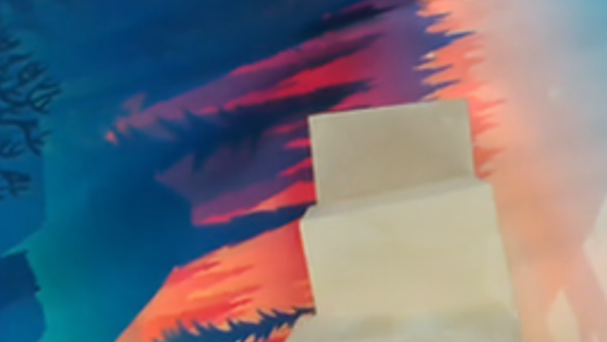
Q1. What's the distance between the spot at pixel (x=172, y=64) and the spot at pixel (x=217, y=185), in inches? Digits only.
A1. 2.1

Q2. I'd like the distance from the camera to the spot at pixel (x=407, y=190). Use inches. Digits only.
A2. 14.2

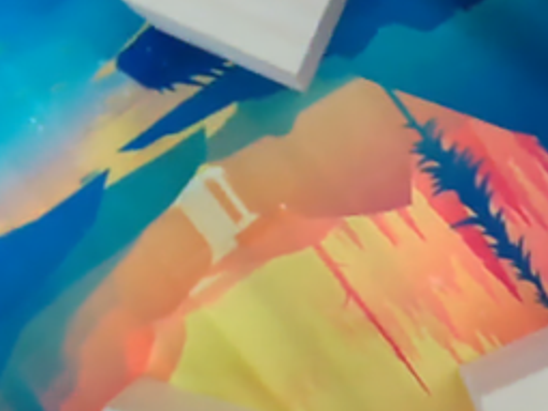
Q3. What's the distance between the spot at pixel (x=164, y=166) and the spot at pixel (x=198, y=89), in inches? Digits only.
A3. 1.3

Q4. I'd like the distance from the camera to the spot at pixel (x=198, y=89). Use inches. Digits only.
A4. 14.7

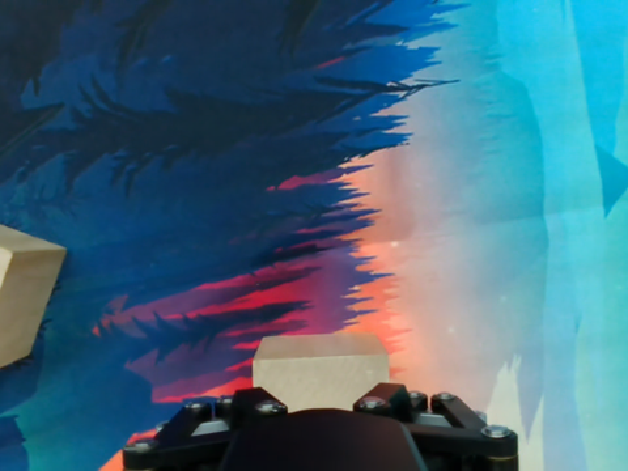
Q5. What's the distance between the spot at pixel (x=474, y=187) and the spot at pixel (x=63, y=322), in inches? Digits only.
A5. 8.9

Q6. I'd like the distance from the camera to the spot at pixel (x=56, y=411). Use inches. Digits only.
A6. 12.1

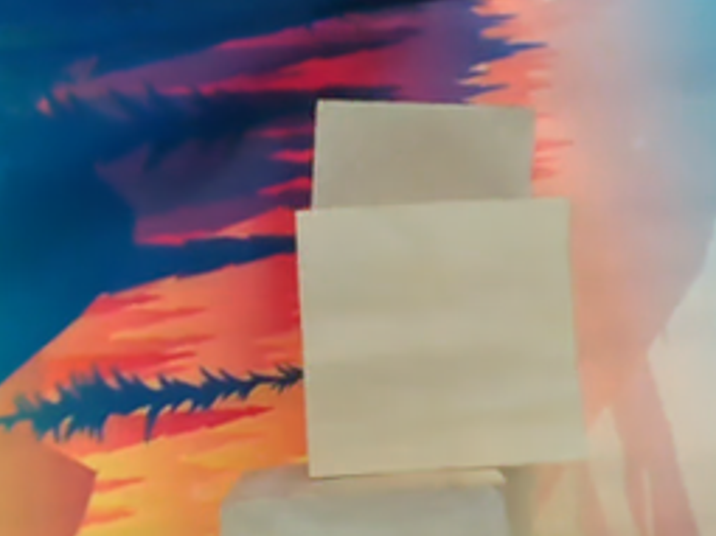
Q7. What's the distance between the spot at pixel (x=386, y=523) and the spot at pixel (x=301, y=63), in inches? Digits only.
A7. 7.4

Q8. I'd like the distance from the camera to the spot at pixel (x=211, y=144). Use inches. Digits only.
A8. 15.5

